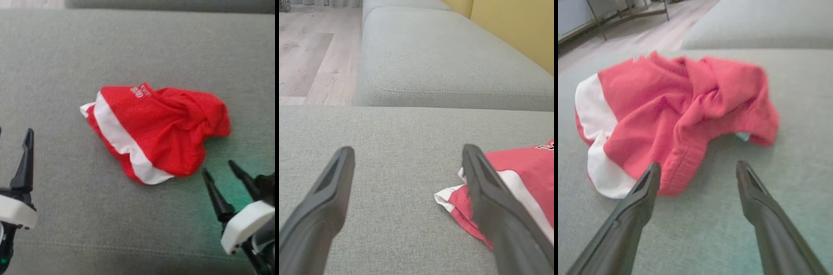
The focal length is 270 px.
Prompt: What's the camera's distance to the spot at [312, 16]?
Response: 272.3 cm

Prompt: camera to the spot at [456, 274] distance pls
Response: 23.0 cm

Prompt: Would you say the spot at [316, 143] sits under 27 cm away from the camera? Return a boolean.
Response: false

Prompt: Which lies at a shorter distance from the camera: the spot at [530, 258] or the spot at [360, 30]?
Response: the spot at [530, 258]

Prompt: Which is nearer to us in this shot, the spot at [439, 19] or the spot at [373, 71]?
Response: the spot at [373, 71]

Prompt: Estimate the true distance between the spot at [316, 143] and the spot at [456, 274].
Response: 24.0 cm

